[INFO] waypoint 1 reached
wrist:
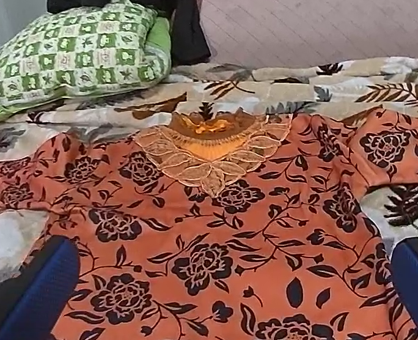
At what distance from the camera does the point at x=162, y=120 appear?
69.2 centimeters.
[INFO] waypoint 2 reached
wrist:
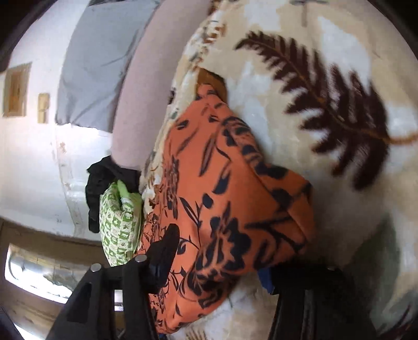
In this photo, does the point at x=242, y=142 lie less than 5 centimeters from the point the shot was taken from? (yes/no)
No.
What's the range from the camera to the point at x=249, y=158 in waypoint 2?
9.6 centimeters.
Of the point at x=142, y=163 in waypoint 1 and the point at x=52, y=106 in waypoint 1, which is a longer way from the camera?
The point at x=52, y=106 in waypoint 1.
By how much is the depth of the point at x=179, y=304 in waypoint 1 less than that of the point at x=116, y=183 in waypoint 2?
20.8 centimeters.
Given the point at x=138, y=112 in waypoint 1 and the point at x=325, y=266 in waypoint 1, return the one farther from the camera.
The point at x=138, y=112 in waypoint 1.
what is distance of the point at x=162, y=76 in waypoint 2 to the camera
34.1 centimeters.
